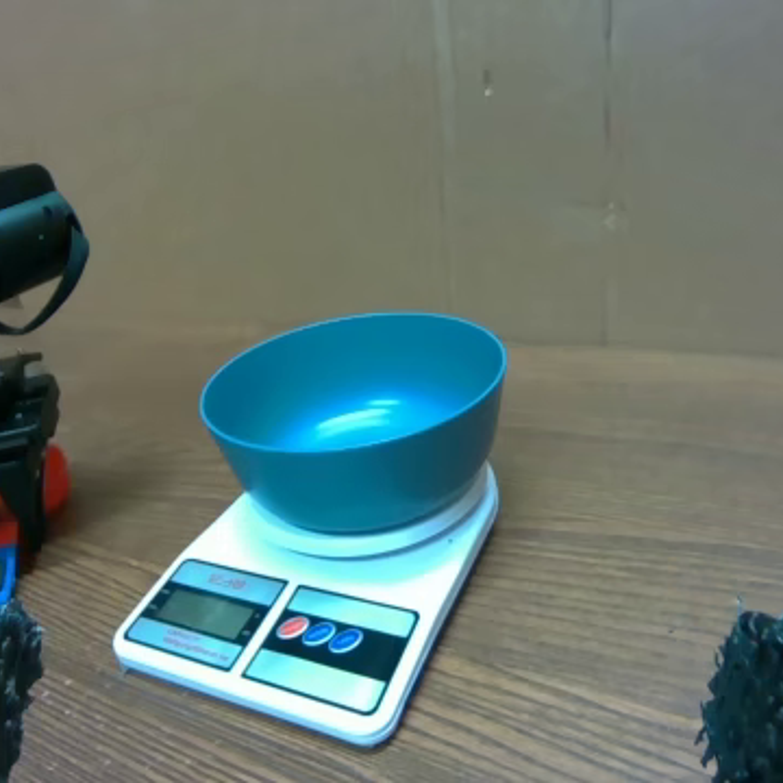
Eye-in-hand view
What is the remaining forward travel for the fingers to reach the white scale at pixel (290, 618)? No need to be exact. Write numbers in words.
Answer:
nineteen centimetres
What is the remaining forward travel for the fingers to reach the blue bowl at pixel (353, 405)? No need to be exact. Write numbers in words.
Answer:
thirty-five centimetres
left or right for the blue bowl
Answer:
left
